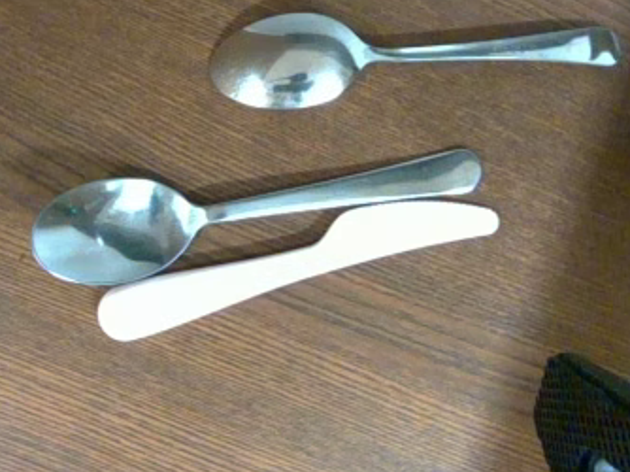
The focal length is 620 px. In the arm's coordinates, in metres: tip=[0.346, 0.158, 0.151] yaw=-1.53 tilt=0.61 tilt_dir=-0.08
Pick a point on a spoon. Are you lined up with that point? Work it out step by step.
Spoon: pixel (285, 65)
Going straight down, the gripper lands at: (218, 312)
Offset right in the image ≈ 0.027 m
Offset up in the image ≈ 0.105 m
Image right, in the arm's axes = (cos(yaw), sin(yaw)) = (cos(-1.53), sin(-1.53)) = (0.041, -0.999)
Image up, in the arm's axes = (-sin(yaw), cos(yaw)) = (0.999, 0.041)
Move = offset right × image right + offset up × image up = 0.027 × (0.041, -0.999) + 0.105 × (0.999, 0.041) = (0.106, -0.023) m
Goal = tip + move = (0.346, 0.158) + (0.106, -0.023) = (0.452, 0.135) m
Distance to move = √(0.106² + (-0.023)²) = 0.108 m
Lined up (within 0.02 m)? 0.108 ≥ 0.02, so no
